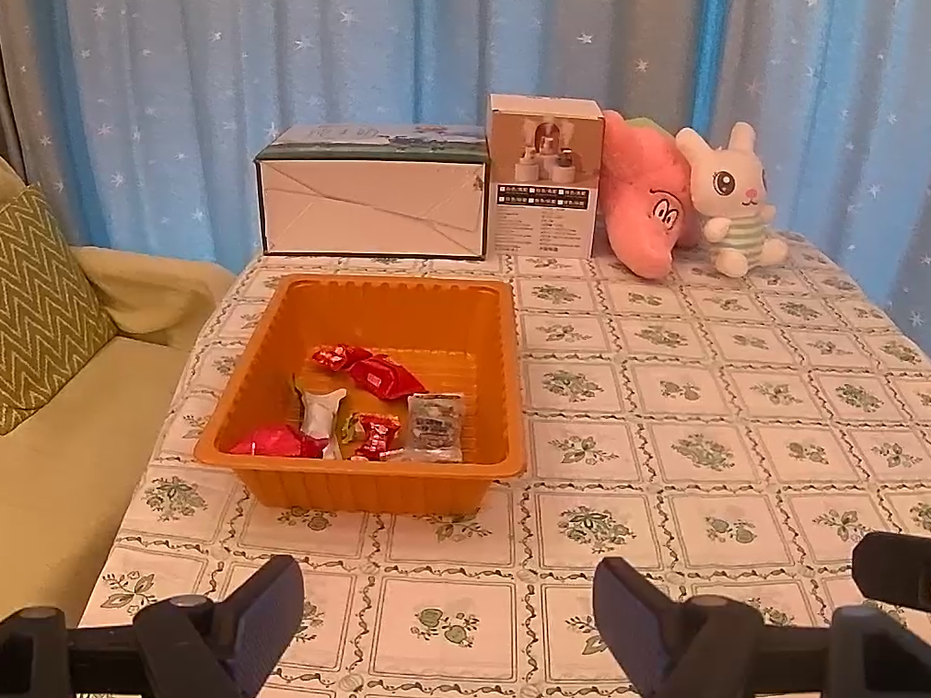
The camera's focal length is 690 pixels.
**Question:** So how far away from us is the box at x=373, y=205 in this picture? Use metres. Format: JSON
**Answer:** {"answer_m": 0.786}

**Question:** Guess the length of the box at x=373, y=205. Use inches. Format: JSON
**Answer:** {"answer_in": 10.7}

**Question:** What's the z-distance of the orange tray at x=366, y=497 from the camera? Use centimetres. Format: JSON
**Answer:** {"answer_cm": 46.0}

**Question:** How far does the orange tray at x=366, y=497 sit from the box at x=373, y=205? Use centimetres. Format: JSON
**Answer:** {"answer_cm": 44.1}

